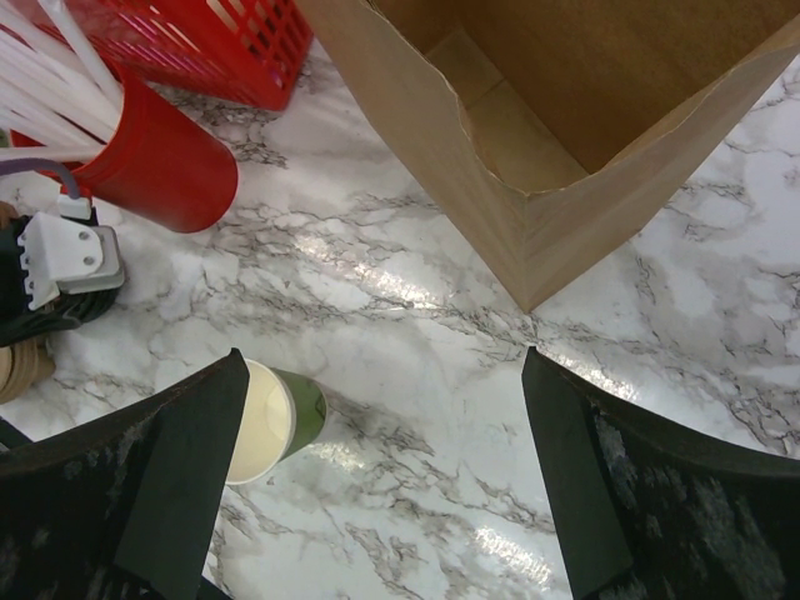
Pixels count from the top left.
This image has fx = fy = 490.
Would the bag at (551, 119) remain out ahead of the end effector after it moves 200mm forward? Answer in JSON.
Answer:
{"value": true}
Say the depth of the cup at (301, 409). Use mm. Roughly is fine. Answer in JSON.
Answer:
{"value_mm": 369}
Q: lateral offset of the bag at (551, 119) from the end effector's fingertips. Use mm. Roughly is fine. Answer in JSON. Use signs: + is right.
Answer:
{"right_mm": 134}
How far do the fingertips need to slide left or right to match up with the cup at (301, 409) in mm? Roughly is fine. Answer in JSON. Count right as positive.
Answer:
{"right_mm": -69}
